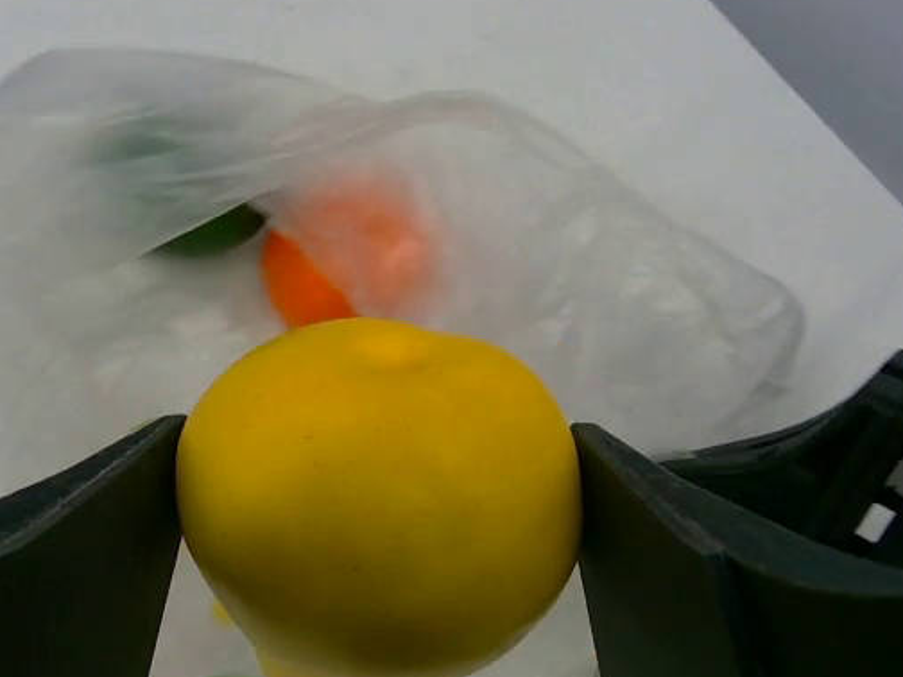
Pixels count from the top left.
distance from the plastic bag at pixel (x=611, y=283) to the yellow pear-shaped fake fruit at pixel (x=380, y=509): 325 millimeters
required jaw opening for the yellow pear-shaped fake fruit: 70 millimeters
